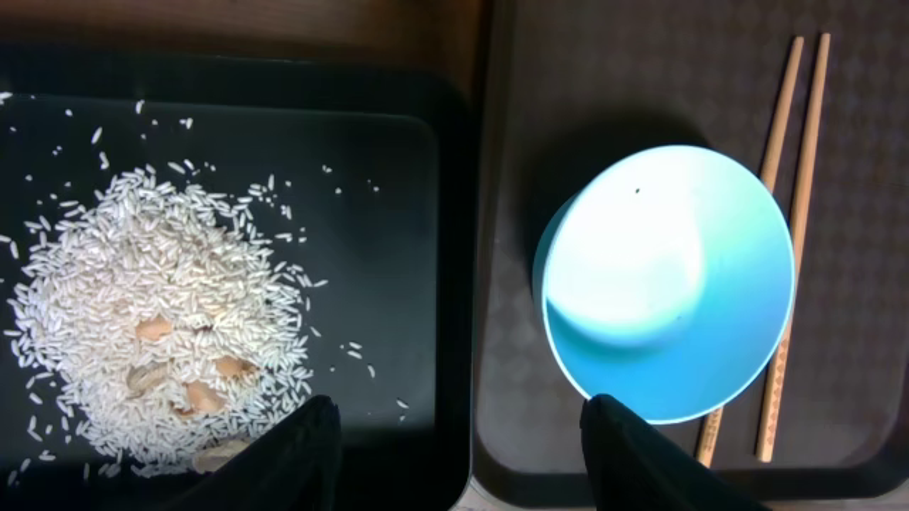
What advance is still needed to bring the fingertips level with the black tray seen at [291, 118]? No need to be exact. -> 5 in
What advance is still needed to bring the fingertips level with the brown serving tray seen at [627, 75]? No need to be exact. -> 7 in
What advance is still needed to bring the fingertips level with the bowl seen at [663, 270]? No need to be exact. -> 6 in
Which side would I find the brown serving tray seen at [627, 75] on relative to my fingers, left or right? -> Right
